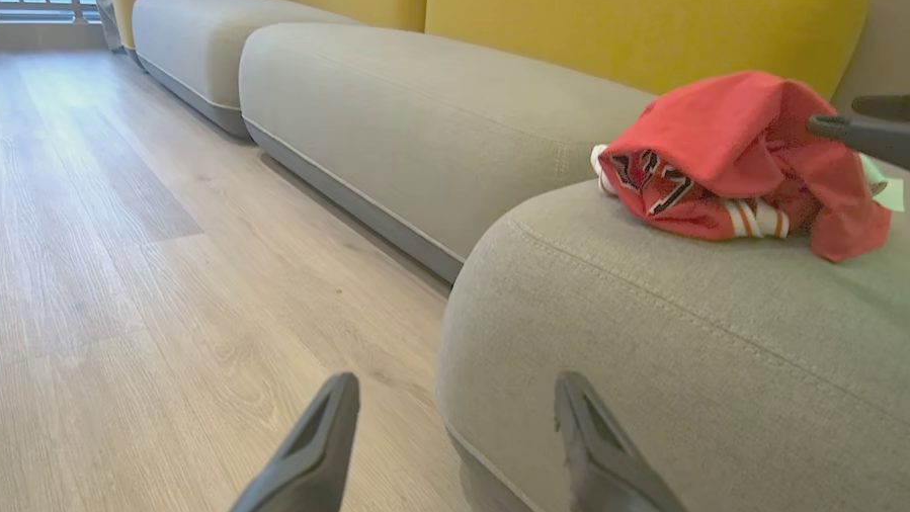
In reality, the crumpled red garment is 0.106m wide.
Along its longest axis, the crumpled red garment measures 0.159m.
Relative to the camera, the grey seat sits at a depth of 0.274m.
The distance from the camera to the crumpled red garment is 0.312m.
